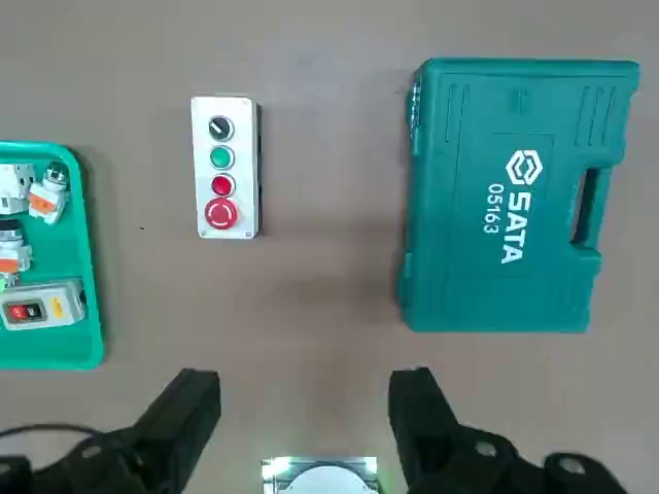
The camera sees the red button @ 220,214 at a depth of 479 millimeters.
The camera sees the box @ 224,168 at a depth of 476 millimeters.
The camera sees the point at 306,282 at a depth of 594 millimeters.
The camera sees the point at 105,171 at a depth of 548 millimeters.
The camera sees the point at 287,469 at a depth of 687 millimeters.
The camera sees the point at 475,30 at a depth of 501 millimeters.
